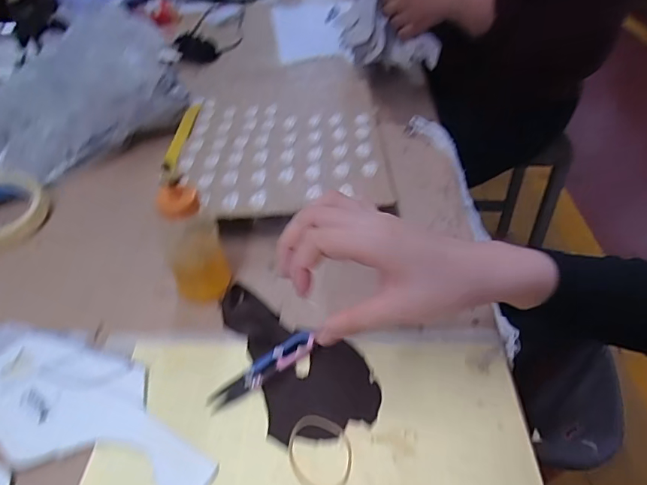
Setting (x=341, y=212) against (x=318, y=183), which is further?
(x=318, y=183)

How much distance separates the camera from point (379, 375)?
14.66 inches

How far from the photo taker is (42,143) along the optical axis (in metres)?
0.588

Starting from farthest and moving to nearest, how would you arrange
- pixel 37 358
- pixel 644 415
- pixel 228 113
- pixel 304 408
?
pixel 644 415 → pixel 228 113 → pixel 37 358 → pixel 304 408

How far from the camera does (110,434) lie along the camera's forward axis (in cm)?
34.6

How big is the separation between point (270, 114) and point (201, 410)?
38.7cm

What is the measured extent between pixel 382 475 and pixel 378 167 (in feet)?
1.026

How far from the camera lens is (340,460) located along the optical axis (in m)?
0.325

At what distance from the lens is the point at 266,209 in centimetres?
47.3

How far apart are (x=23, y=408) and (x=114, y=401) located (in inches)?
2.81

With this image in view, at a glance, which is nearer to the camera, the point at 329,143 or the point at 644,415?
the point at 329,143

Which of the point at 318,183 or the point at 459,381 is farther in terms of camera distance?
the point at 318,183

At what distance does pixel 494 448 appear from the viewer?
1.079 feet

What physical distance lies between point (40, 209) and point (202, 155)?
0.191m

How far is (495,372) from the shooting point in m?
0.370

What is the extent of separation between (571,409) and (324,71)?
75.5cm

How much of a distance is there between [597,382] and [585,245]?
119.8 cm

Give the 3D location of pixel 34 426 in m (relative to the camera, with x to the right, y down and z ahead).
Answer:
(-0.219, 0.139, 0.355)

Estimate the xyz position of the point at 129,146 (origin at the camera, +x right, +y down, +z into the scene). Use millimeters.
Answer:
(-270, -133, 652)

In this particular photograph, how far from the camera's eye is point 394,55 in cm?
80.9

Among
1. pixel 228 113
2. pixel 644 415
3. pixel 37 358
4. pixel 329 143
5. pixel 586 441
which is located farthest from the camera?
pixel 644 415

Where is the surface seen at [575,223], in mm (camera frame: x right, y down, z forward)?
(947, -72, 1743)

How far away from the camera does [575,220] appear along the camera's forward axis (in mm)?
1732
